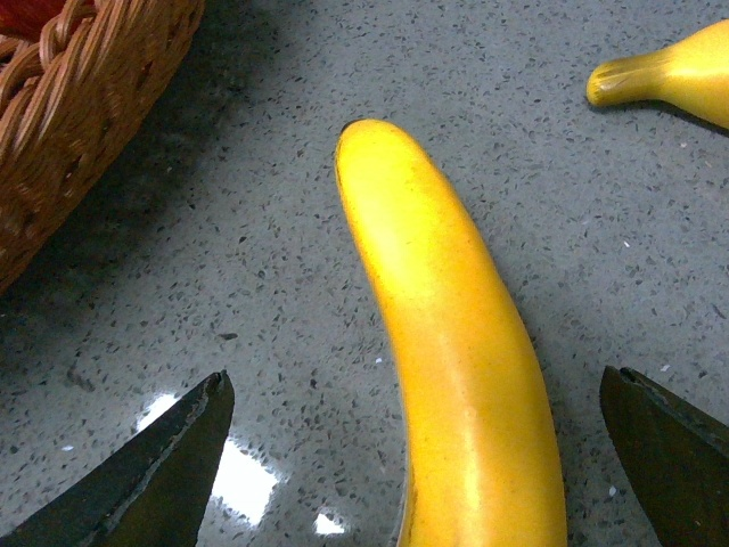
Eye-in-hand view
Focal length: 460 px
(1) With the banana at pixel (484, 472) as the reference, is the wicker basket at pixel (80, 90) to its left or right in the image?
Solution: left
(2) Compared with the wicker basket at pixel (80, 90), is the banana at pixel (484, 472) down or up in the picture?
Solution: down
